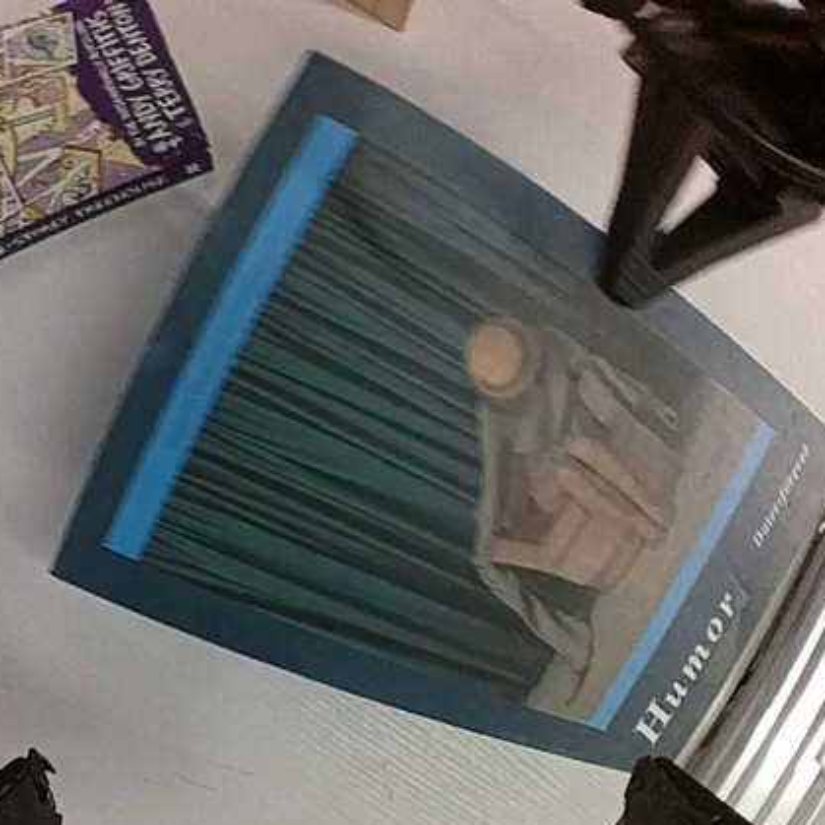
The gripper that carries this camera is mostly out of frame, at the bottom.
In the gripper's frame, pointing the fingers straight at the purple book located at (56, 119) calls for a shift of 14cm left and 12cm up.
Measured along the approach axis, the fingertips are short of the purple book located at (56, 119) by 26cm.
